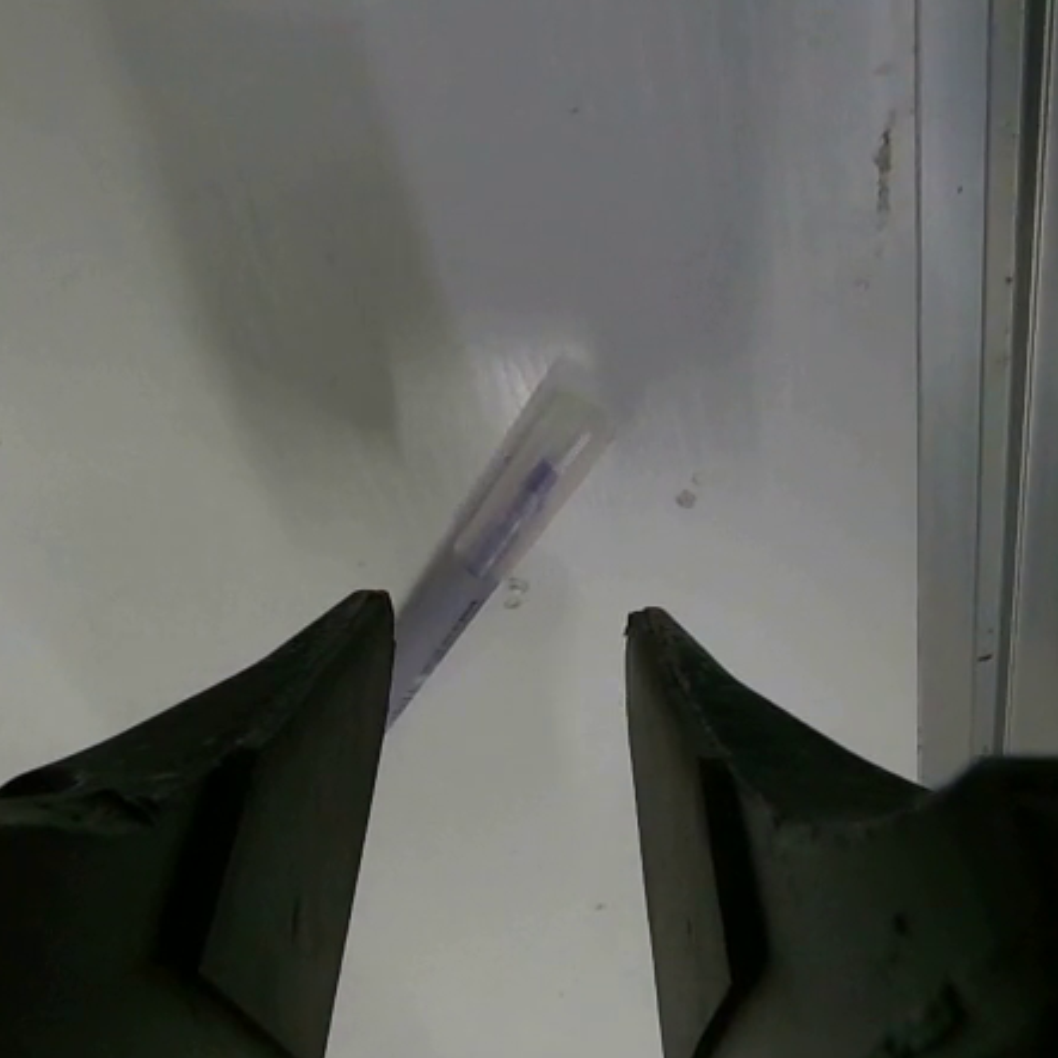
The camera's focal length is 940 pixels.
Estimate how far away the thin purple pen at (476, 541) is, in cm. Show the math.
Physical span ~ 1.4 cm
Opposite edges: (452, 526), (513, 565)
Span in pixels = sqrt((513 - 452)**2 + (565 - 526)**2) = 72 px
Distance = focal length * physical span / span in pixels = 940 * 1.4 / 72 = 18.3 cm
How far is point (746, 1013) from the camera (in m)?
0.069
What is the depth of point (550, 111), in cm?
13.9
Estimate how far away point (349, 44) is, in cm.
13.3
